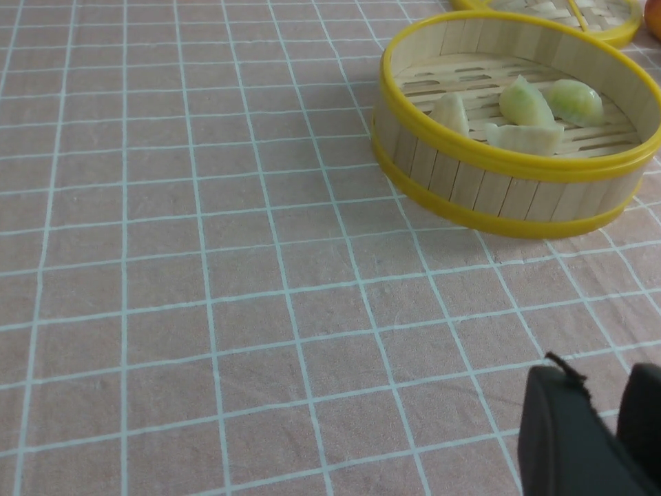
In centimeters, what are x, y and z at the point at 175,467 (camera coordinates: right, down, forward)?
(-7.6, 10.8, 31.0)

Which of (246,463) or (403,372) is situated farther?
(403,372)

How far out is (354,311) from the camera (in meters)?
0.39

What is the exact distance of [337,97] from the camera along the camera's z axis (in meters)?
0.56

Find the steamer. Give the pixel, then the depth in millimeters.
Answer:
(510,193), 425 millimeters

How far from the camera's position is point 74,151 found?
477 mm

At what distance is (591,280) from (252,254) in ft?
0.78

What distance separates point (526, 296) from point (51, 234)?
0.32 metres

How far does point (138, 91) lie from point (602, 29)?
1.572ft

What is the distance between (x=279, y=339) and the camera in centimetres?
36.9

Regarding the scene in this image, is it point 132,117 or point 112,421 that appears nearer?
point 112,421

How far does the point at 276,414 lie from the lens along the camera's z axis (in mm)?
335

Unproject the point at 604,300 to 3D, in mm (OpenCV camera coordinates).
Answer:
(187, 36, 418)

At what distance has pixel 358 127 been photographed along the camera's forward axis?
21.00 inches

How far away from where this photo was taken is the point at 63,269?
0.39 meters

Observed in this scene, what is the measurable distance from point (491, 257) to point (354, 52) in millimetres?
292

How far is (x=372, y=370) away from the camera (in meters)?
0.36
